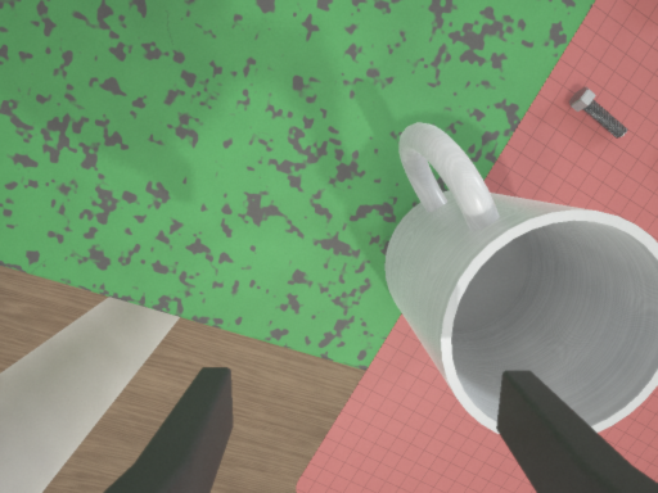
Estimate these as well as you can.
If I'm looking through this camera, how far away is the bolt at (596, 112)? 19 centimeters
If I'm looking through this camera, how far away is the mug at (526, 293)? 20 centimeters
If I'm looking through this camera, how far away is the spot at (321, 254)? 20 centimeters
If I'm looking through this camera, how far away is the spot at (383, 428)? 23 centimeters
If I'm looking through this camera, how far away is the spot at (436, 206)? 18 centimeters
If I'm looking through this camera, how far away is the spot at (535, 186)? 20 centimeters
